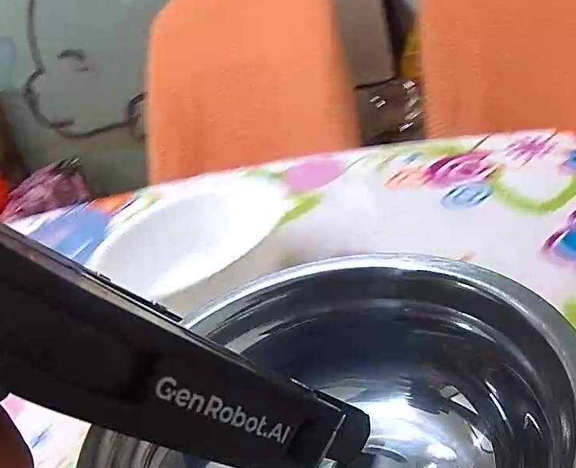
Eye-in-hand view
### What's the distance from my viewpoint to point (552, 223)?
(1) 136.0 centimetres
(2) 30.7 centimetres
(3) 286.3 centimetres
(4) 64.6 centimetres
(2)

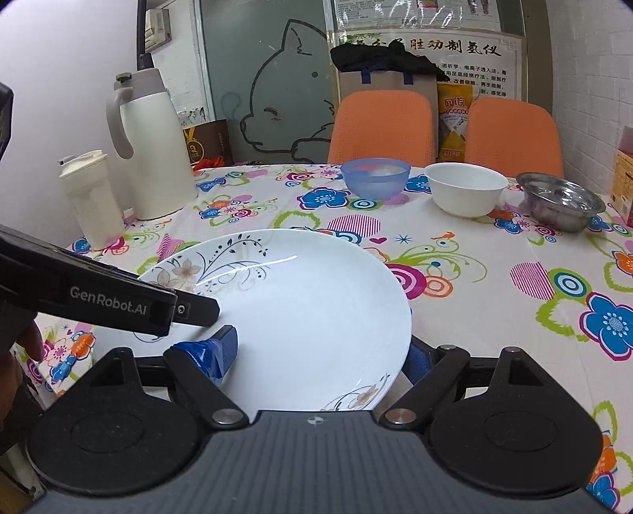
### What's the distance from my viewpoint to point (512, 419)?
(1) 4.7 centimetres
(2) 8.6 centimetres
(1)

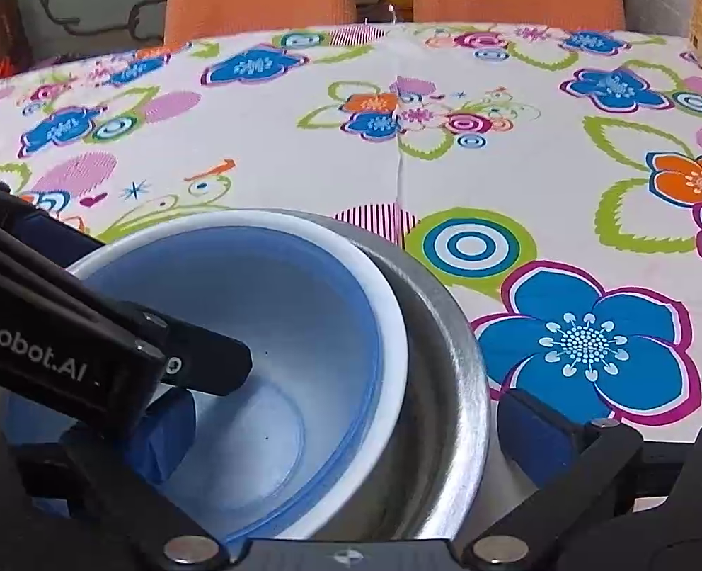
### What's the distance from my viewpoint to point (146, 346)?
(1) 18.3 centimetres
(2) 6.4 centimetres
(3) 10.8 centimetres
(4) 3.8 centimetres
(3)

